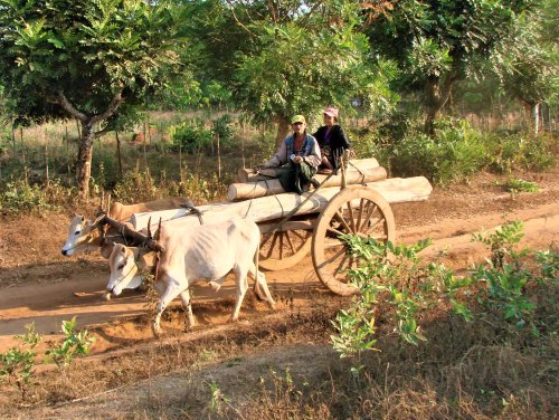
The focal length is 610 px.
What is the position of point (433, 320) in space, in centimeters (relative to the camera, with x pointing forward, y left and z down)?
(576, -144, 103)

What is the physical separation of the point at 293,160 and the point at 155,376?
3.23m

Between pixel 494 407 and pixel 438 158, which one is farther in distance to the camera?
pixel 438 158

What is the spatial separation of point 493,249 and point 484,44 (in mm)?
8366

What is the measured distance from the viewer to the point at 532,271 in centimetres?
698

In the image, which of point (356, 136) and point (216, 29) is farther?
point (356, 136)

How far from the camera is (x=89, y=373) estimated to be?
5.74 meters

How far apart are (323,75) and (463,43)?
444cm

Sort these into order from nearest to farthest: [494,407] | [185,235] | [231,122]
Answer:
[494,407]
[185,235]
[231,122]

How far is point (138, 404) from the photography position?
4739mm

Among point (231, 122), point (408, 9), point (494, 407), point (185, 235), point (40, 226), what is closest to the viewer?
point (494, 407)

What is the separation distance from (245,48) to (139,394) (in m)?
7.66

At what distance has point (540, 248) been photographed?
30.8 feet

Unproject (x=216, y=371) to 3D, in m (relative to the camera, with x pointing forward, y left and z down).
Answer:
(5.48, 0.57, 1.46)

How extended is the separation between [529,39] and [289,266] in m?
9.82

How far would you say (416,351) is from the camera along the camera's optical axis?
16.8ft

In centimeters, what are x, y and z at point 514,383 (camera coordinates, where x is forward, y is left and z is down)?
(449, -170, 126)

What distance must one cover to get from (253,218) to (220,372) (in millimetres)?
2393

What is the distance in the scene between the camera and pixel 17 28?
365 inches

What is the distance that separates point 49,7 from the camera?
377 inches

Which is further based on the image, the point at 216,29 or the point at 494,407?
the point at 216,29

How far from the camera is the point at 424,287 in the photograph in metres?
5.44

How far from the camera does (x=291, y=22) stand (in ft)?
35.0
